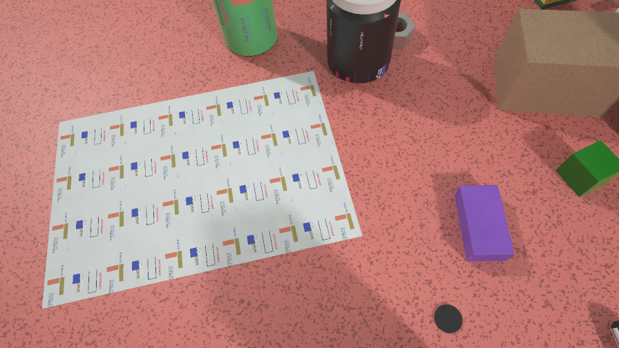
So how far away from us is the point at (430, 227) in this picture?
0.384 m

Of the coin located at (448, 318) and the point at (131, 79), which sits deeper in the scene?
the point at (131, 79)

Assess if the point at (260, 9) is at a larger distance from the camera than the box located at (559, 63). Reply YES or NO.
YES

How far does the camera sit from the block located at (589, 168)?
0.368 m

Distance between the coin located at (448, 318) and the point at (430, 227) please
0.082 m

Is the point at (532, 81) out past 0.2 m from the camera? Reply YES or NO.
YES

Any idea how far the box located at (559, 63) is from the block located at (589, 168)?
0.099 m

